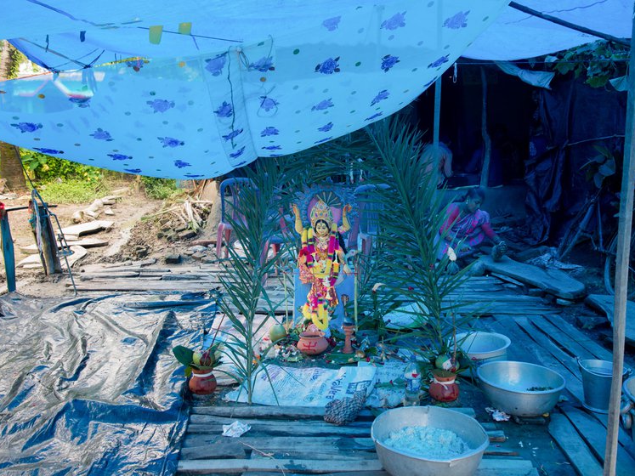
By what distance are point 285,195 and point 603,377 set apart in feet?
8.86

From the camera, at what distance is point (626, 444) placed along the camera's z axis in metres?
3.20

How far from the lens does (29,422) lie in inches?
141

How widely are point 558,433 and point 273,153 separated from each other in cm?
267

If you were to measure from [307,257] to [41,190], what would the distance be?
11582 mm

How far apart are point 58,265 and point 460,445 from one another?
264 inches

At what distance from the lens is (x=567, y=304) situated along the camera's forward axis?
585 centimetres

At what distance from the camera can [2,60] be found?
40.3 feet

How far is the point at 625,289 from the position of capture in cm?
229

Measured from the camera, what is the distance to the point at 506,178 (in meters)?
10.1

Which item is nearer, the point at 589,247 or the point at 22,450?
the point at 22,450

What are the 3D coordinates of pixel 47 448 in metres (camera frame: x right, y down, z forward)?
(-1.78, 1.39, 3.34)

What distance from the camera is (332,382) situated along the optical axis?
164 inches

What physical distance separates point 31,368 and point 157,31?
3534mm

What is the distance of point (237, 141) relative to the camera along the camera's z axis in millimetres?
3137

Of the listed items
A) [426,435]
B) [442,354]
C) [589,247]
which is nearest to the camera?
[426,435]

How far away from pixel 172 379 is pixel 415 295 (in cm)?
210

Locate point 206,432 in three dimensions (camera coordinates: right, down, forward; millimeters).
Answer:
(-780, 1361, 3530)

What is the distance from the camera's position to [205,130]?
9.75 ft

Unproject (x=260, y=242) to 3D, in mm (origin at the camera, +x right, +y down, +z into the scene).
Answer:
(-438, 36, 3867)

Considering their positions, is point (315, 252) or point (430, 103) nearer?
point (315, 252)

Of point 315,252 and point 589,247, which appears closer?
point 315,252

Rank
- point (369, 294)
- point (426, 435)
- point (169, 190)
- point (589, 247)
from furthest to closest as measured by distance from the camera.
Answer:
point (169, 190)
point (589, 247)
point (369, 294)
point (426, 435)
